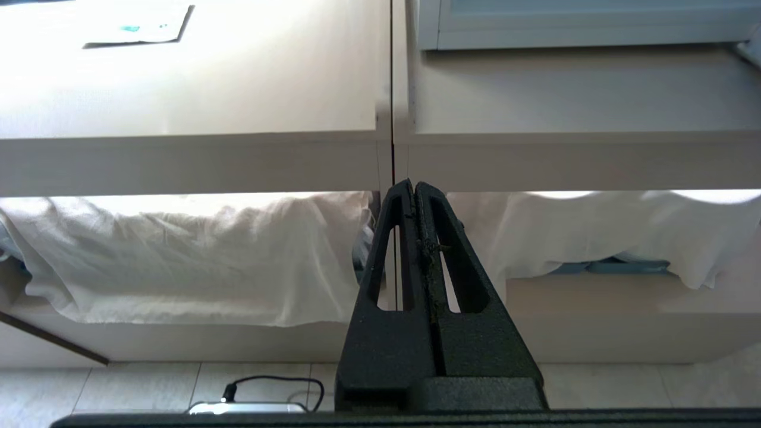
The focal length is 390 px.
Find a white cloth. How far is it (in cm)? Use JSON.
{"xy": [197, 259], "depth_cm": 76.1}
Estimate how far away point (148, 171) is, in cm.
42.7
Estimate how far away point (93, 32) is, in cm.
48.8
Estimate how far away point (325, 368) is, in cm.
111.2
